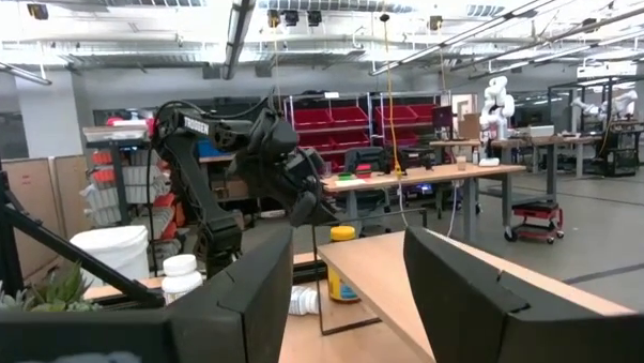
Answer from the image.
Between the point at (36, 144) and the point at (480, 172), which is at greater depth?
point at (36, 144)
Tell me by how much the point at (169, 205) is farther from the camera than the point at (216, 119). Report lengths in centimetres. Number only.
256.4
depth check: the point at (450, 348) beyond the point at (274, 127)? (yes/no)
No.
The point at (480, 172) and the point at (238, 287): distance (centimetres)? Number only.
303.4
please estimate depth for the point at (238, 287)
Report lengths in centimetres. Number only.
6.6
From the point at (216, 119), how far is the point at (169, 205) (centimetres)? Number only.
286.6
